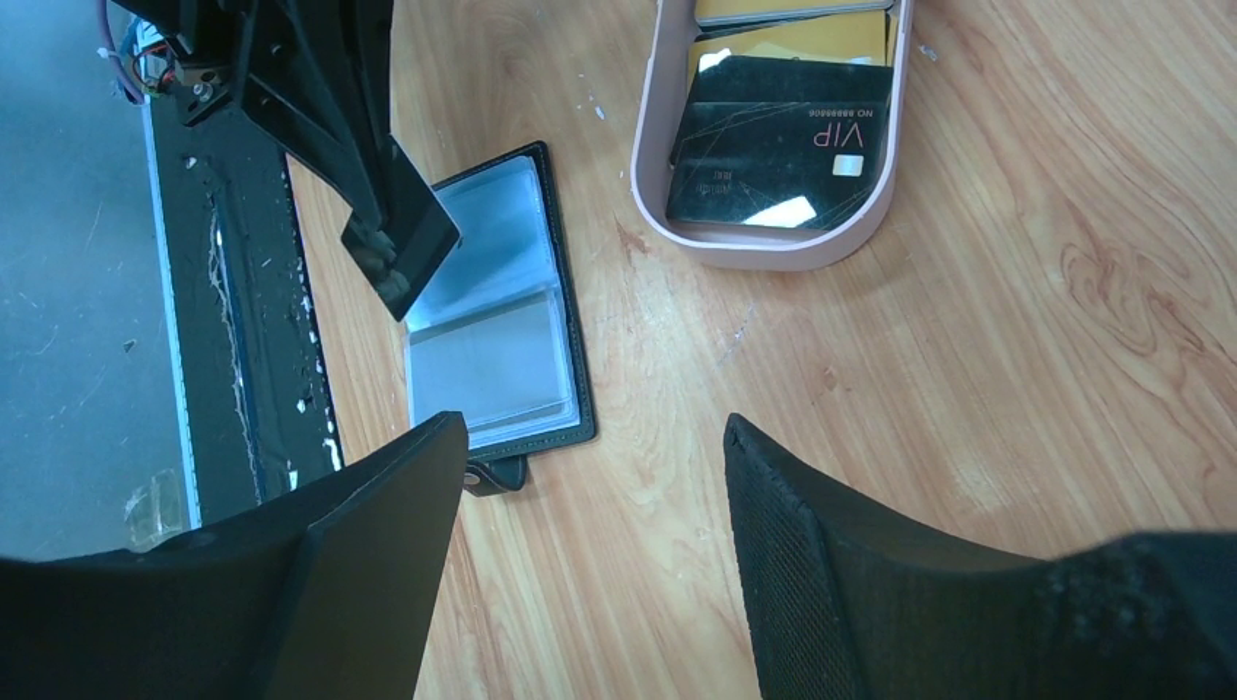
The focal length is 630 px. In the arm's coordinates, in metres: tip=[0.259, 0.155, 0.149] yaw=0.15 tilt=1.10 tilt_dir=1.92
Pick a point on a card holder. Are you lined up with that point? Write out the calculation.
Card holder: at (496, 343)
Where the gripper would land if it went straight down: (715, 448)
Error right in the picture ≈ -0.107 m
Error up in the picture ≈ 0.053 m
Picture right, in the arm's axes = (cos(yaw), sin(yaw)) = (cos(0.15), sin(0.15)) = (0.989, 0.149)
Picture up, in the arm's axes = (-sin(yaw), cos(yaw)) = (-0.149, 0.989)
Move = error right × picture right + error up × picture up = -0.107 × (0.989, 0.149) + 0.053 × (-0.149, 0.989) = (-0.114, 0.036) m
Target = tip + move = (0.259, 0.155) + (-0.114, 0.036) = (0.145, 0.191) m
Distance to move = √((-0.114)² + 0.036²) = 0.120 m
Lined up (within 0.02 m)? 0.120 ≥ 0.02, so no
